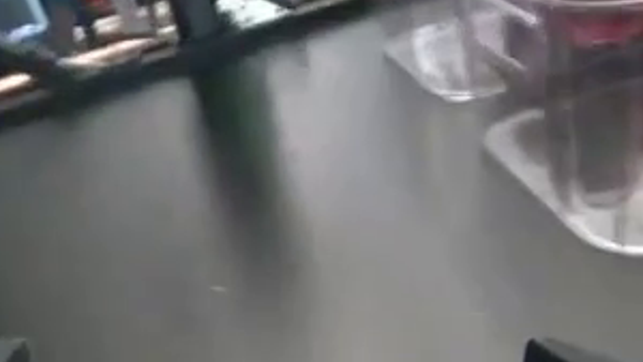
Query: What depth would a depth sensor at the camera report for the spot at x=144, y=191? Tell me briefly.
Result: 45.4 centimetres.
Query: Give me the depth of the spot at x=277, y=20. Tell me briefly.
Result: Approximately 67.8 centimetres.
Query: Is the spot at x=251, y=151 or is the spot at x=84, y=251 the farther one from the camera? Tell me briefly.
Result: The spot at x=251, y=151, it's more distant.
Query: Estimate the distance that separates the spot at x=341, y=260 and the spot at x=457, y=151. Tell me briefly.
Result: About 11.6 centimetres apart.
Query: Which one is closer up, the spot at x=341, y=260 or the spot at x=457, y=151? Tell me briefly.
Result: The spot at x=341, y=260.
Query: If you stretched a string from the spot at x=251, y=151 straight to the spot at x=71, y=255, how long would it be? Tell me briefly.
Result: That's roughly 14.5 centimetres.
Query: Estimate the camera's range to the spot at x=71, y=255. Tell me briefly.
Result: Approximately 39.5 centimetres.
